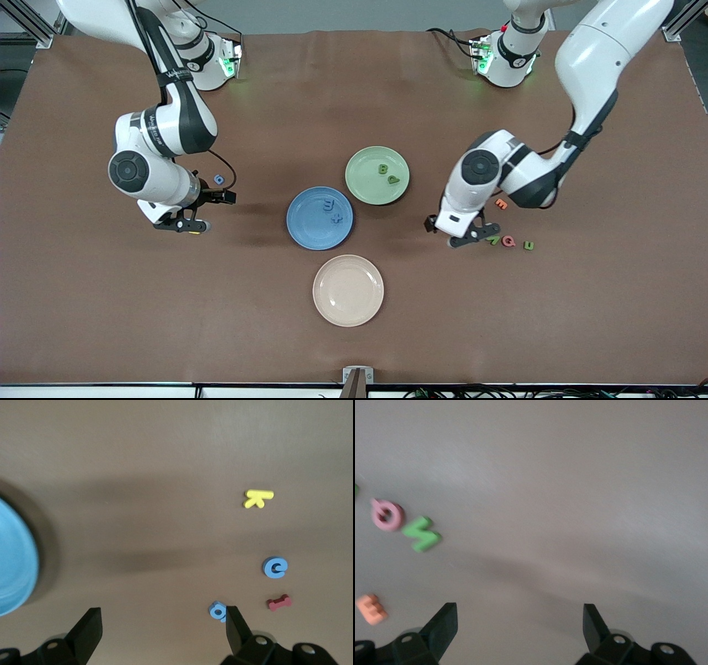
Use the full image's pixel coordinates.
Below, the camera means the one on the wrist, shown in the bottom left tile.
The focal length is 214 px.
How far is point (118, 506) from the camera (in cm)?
27.3
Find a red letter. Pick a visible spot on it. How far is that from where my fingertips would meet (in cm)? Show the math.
Where the fingertips would meet: at (163, 611), depth: about 16.4 cm
Red letter: at (280, 603), depth: about 31.3 cm
Forward = object depth - fingertip depth = 31.3 - 16.4 = 14.9 cm
Right of the fingertips: about 16.2 cm
Down from the fingertips: about 4.3 cm
Distance = sqrt(forward^2 + right^2 + down^2) = sqrt(14.9^2 + 16.2^2 + 4.3^2) = 22.4 cm
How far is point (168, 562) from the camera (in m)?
0.298
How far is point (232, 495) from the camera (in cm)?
26.9
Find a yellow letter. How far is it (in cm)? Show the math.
Location: (257, 498)
Opposite edges: (246, 498), (271, 498)
Size in pixels = 271 - 246 = 25 px
Actual size: about 3.0 cm
Depth = focal length * actual size / size in pixels = 214 * 3.0 / 25 = 25.7 cm
